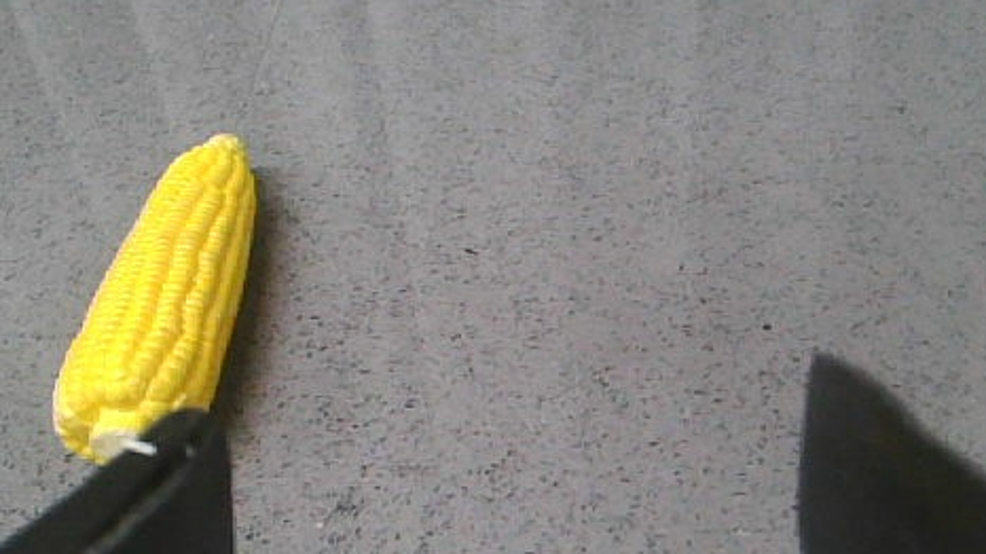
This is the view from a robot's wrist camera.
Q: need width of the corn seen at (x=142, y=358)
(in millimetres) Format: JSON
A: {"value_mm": 49}
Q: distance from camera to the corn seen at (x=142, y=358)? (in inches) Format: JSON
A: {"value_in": 13.3}
